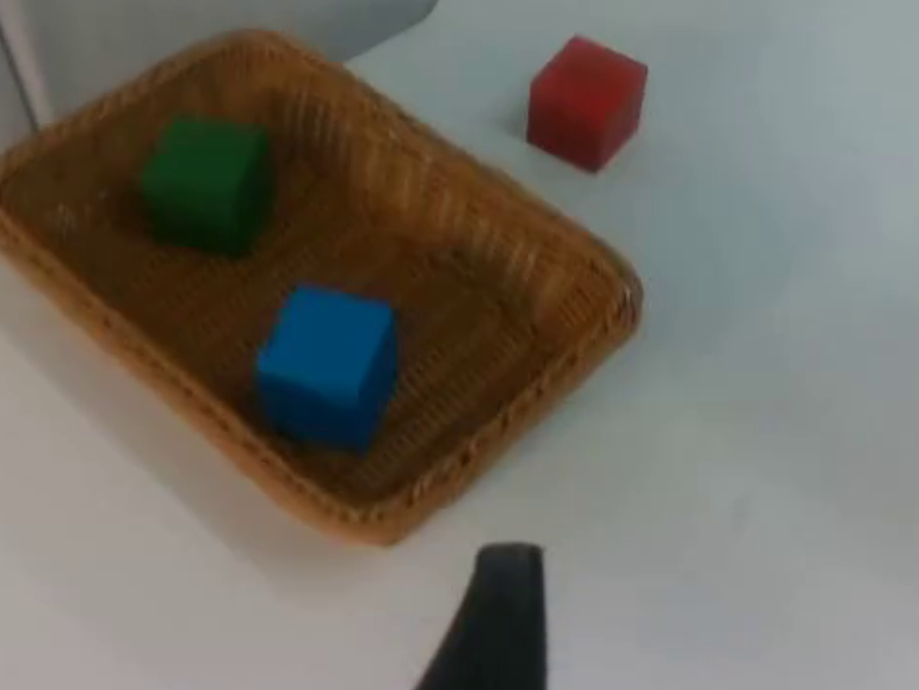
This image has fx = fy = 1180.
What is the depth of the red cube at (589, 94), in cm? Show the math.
Physical span ≈ 6.6 cm
Edges: (558, 156), (611, 51)
Span in the image = √((611 - 558)² + (156 - 51)²) = 118 px
Distance = focal length × physical span / span in the image = 1180 × 6.6 / 118 = 66.0 cm
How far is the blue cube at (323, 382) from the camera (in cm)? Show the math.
Physical span ≈ 7.0 cm
Edges: (310, 442), (343, 294)
Span in the image = √((343 - 310)² + (442 - 294)²) = 152 px
Distance = focal length × physical span / span in the image = 1180 × 7.0 / 152 = 54.3 cm
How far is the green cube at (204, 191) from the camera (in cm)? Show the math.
Physical span ≈ 6.6 cm
Edges: (195, 246), (218, 119)
Span in the image = √((218 - 195)² + (246 - 119)²) = 129 px
Distance = focal length × physical span / span in the image = 1180 × 6.6 / 129 = 60.4 cm
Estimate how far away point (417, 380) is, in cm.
57.1
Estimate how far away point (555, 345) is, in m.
0.579
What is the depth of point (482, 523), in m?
0.537
